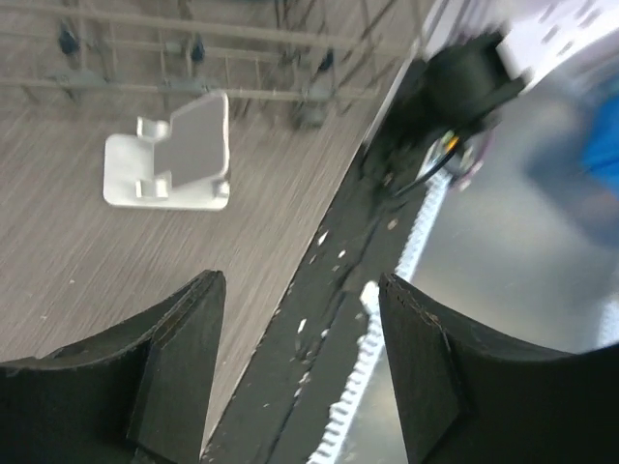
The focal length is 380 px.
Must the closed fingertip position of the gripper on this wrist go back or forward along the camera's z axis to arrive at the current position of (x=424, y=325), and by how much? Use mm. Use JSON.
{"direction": "back", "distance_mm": 55}

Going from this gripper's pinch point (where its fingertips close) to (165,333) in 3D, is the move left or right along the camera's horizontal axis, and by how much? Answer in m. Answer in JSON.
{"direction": "left", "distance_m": 0.030}

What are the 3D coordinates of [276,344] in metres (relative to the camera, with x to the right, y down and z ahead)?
(-0.034, 0.110, 0.377)

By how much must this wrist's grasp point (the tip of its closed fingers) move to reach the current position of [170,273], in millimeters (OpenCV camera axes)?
(-126, 18, 201)

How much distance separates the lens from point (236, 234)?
1.240 ft

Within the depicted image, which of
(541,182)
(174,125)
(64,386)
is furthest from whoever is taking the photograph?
(541,182)

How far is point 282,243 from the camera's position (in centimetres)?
39.5

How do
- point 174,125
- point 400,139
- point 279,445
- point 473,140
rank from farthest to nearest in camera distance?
point 473,140 → point 400,139 → point 279,445 → point 174,125

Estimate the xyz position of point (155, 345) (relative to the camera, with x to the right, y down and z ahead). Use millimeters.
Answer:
(-33, 24, 80)

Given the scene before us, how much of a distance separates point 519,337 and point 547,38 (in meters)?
0.358

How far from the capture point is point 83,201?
0.331 m

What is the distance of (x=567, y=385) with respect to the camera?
47mm

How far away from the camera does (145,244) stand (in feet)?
1.134

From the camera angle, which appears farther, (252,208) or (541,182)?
(541,182)

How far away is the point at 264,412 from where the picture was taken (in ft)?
1.190

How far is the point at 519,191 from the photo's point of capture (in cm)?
53.5

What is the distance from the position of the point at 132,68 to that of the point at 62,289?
0.215 m

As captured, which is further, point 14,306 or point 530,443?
point 14,306

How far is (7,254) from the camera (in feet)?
1.003

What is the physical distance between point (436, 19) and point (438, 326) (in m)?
0.558

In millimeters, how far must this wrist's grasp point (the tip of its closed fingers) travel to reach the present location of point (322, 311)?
258

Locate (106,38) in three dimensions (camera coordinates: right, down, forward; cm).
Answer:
(-19.4, -18.7, 35.8)

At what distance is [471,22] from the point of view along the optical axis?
54.6 centimetres

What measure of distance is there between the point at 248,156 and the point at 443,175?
10.00 inches

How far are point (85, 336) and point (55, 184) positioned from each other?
134 millimetres

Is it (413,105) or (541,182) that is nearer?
(413,105)

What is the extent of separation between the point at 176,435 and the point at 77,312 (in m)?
0.279
